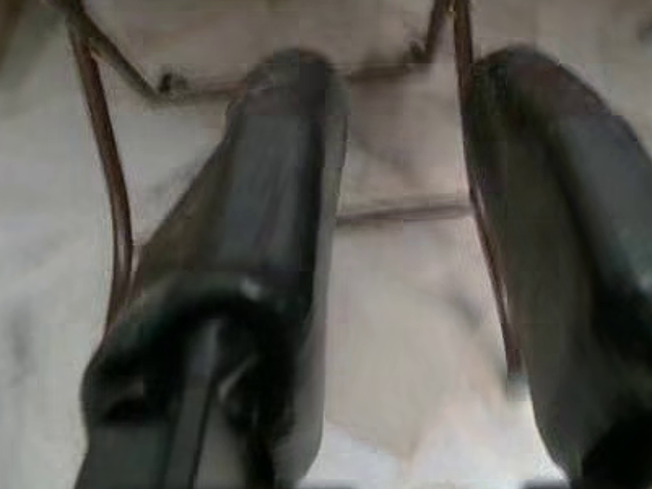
### How far into the scene is pixel (439, 364), counting from the camera? Measure in meters.
0.814

### dist pixel (467, 475) to pixel (439, 364)? Measure in meters.
0.134

### In this picture, how far from the camera is pixel (473, 470)? Measure in meters.
0.738

